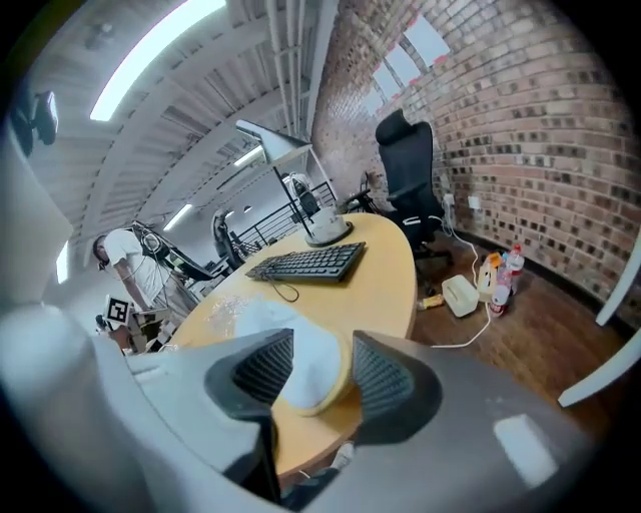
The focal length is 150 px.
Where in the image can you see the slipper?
(302,354)

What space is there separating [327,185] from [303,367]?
17.565 ft

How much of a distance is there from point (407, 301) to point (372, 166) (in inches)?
94.08

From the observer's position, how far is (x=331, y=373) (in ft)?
0.454

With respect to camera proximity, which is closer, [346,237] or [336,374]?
[336,374]

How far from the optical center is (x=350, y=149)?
2309mm

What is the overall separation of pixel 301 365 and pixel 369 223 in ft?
1.312

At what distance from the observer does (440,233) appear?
1.350 meters

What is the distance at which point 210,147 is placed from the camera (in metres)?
2.153

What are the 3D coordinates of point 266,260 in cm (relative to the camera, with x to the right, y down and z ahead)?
(-22.0, 1.6, 58.1)

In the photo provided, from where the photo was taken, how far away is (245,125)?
1.283ft

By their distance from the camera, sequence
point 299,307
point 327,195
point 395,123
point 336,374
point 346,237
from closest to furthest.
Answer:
point 336,374 < point 299,307 < point 346,237 < point 395,123 < point 327,195

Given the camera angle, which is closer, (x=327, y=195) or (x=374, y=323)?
(x=374, y=323)

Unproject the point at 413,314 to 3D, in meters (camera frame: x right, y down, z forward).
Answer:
(0.108, 0.069, 0.158)

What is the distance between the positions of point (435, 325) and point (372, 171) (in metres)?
2.197

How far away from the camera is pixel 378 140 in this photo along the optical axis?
3.113 ft

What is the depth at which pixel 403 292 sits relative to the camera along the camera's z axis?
18.5 cm

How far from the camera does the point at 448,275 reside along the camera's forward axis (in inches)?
36.97
